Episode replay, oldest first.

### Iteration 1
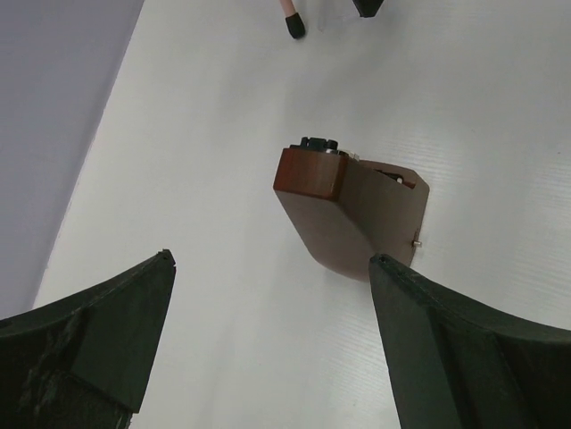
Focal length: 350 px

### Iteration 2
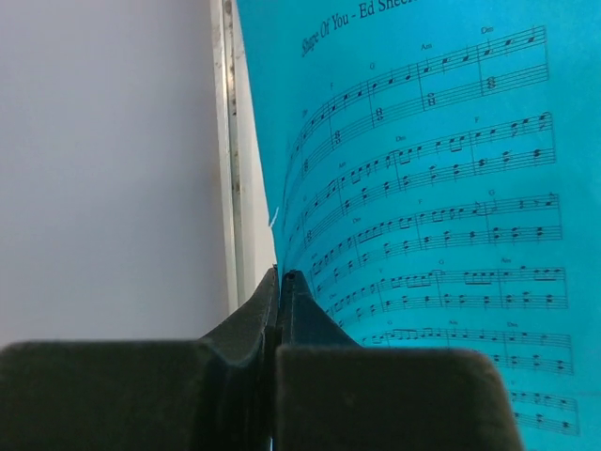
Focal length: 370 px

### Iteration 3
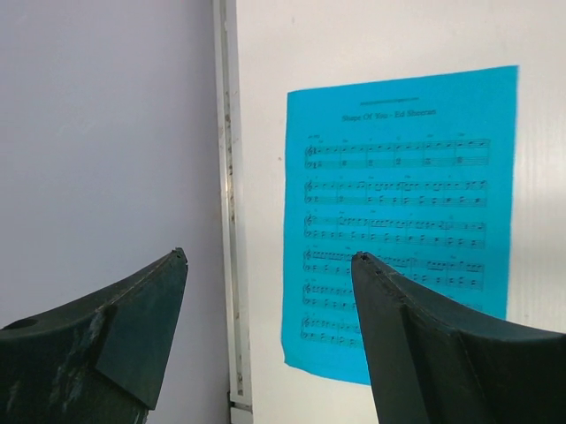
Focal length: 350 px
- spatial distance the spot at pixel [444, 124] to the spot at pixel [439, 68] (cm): 5
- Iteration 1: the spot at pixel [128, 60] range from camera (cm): 56
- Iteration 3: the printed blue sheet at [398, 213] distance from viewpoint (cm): 33
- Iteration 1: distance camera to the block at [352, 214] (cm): 20
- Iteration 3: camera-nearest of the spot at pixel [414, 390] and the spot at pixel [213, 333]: spot at pixel [414, 390]
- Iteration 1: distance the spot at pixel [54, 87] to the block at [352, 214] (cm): 52
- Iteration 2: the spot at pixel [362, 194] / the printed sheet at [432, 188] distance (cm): 4
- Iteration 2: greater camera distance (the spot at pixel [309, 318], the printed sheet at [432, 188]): printed sheet at [432, 188]
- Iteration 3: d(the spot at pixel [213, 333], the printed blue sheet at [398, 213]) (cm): 27
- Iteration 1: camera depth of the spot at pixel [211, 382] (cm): 40
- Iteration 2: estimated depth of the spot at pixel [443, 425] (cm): 3
